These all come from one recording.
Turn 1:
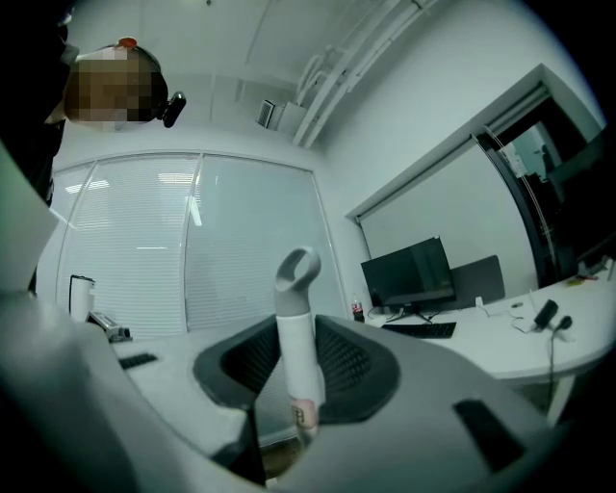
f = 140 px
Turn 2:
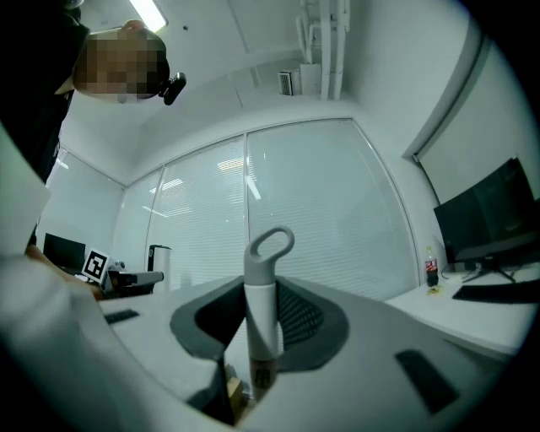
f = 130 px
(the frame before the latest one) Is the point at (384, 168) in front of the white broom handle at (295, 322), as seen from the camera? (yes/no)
No

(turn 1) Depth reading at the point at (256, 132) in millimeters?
1390

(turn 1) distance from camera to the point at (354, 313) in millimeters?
1003

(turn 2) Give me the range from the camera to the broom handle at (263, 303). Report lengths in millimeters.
86

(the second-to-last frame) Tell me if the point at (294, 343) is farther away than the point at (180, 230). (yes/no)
No

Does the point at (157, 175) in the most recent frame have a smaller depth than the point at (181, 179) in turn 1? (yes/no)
No

